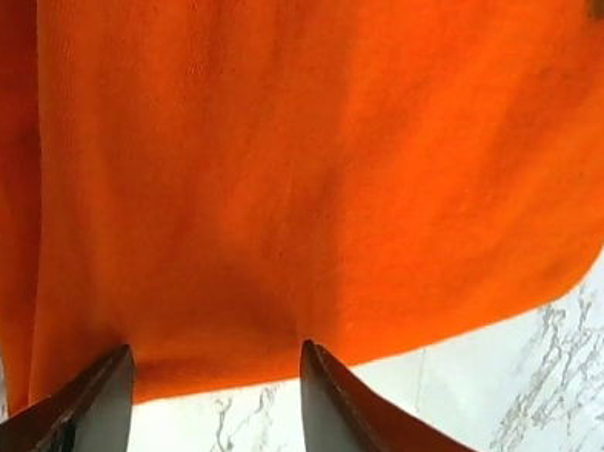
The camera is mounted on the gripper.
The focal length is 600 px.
Input: Is the arm lined up on the orange cloth near x=246, y=136, give or take 2.1 cm? True or false?
Output: false
